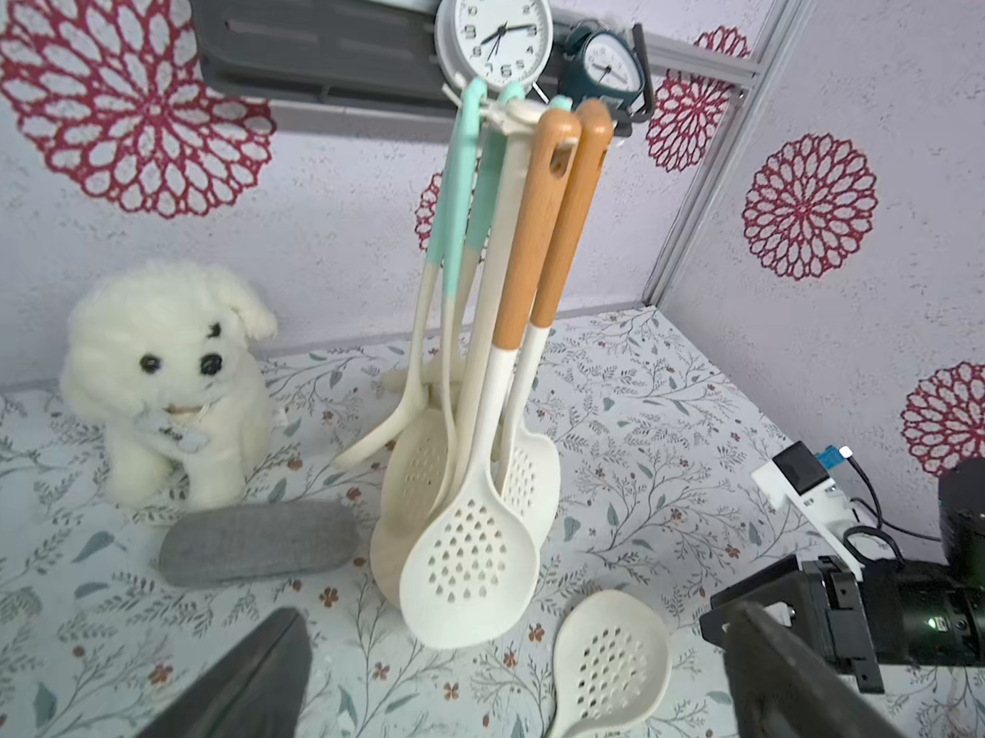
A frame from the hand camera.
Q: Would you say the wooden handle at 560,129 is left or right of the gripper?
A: right
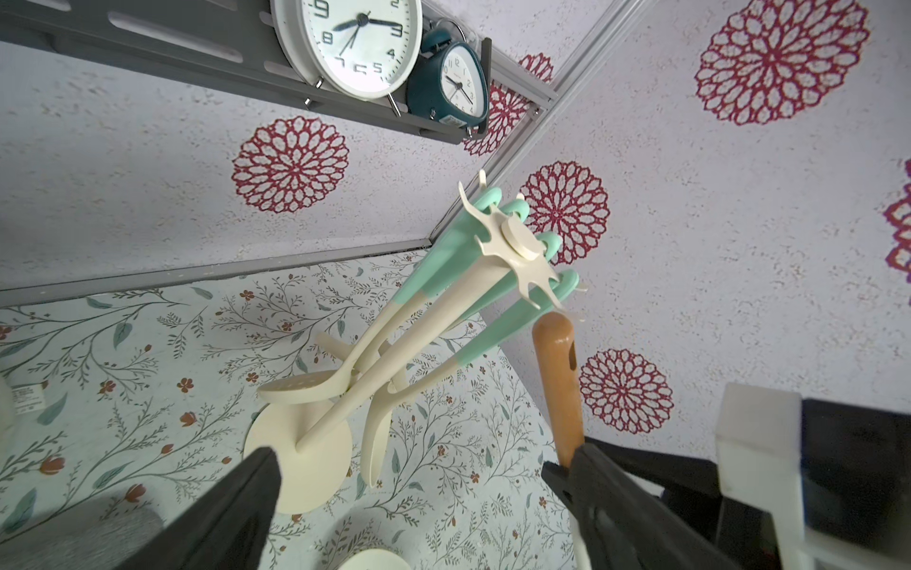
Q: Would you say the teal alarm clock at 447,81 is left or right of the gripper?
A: right
